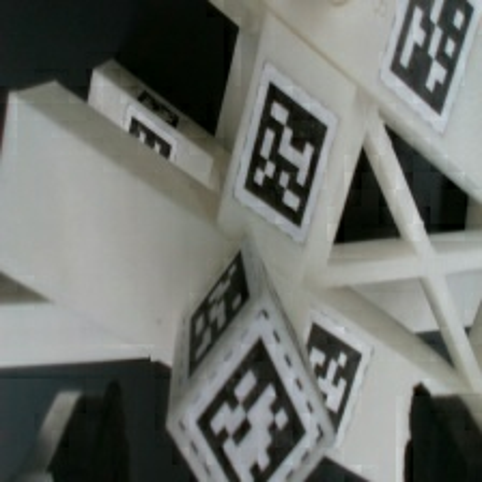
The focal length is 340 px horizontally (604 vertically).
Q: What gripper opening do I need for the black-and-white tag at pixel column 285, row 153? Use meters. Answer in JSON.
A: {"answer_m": 0.025}
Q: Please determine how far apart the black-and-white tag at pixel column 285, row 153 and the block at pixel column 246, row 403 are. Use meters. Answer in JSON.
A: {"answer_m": 0.045}
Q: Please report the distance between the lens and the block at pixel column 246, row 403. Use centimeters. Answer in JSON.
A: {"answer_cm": 8.2}
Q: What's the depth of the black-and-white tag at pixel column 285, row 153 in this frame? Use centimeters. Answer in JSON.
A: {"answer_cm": 10.5}
